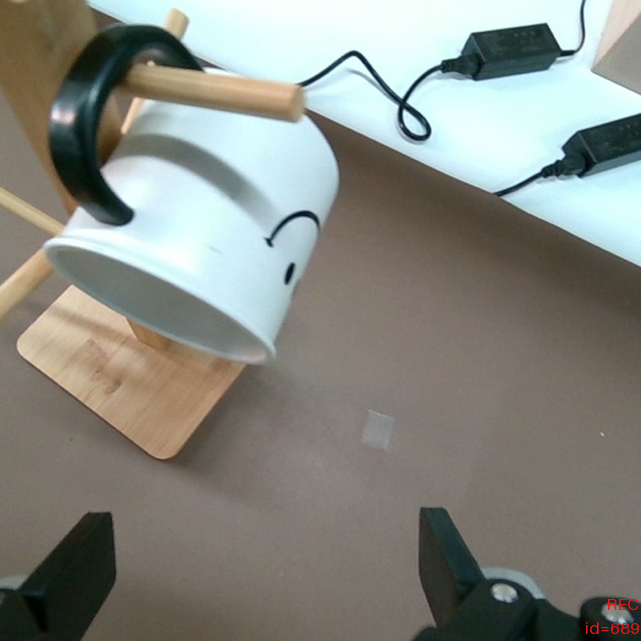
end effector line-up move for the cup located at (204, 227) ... left 2.1 centimeters, then up 9.4 centimeters
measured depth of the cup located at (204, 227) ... 16.9 centimeters
